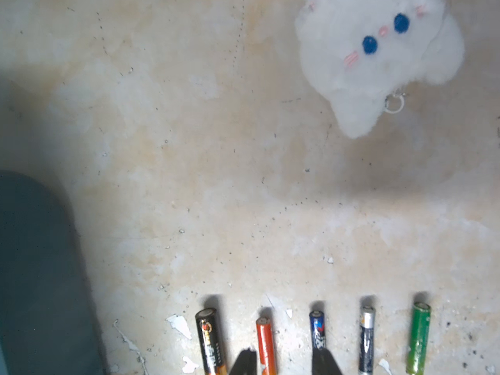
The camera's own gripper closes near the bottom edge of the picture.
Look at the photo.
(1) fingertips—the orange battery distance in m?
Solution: 0.082 m
